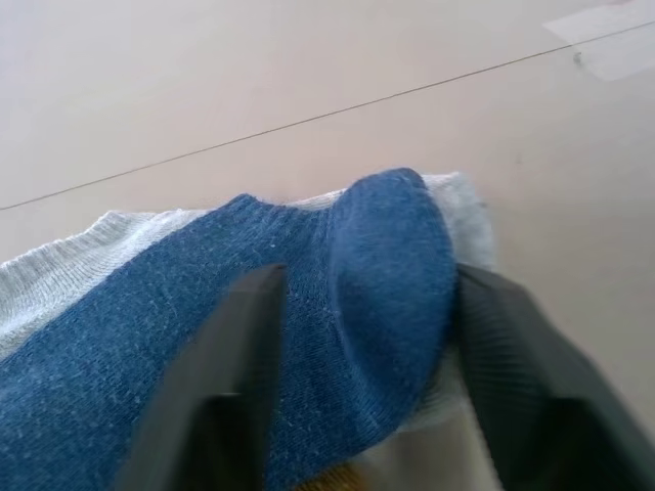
Operator: Give the depth of point (179,167) relative to the camera.
(A) 8.2 inches (B) 31.1 inches (C) 16.0 inches
Robot: A
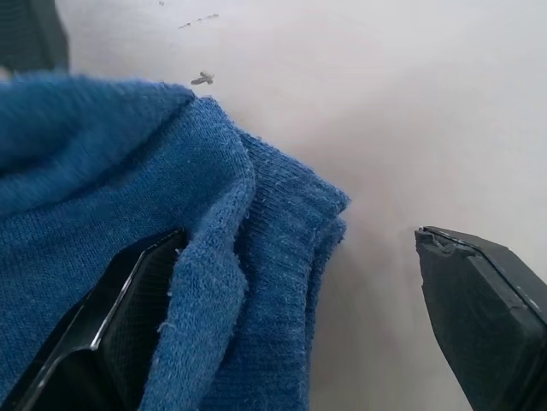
Operator: Give the depth of point (80,224) relative to the camera.
(A) 1.7 inches (B) 3.6 inches
Robot: B
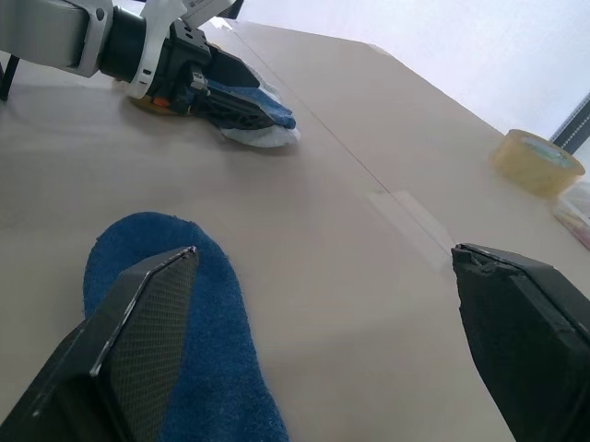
Operator: Give the depth of point (524,378) relative to the camera.
(A) 1.5 inches (B) 4.9 inches (C) 2.7 inches
Robot: C
